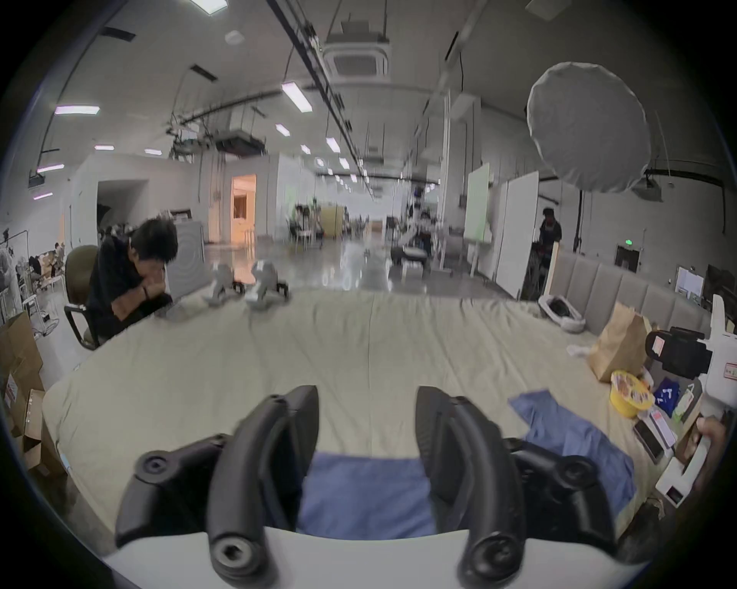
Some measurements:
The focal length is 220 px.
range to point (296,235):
544 cm
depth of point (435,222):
409 cm
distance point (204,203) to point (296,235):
342 cm
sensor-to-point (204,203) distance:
510 cm
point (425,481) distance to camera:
24 cm
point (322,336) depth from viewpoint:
63 cm
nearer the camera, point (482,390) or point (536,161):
Point (482,390)
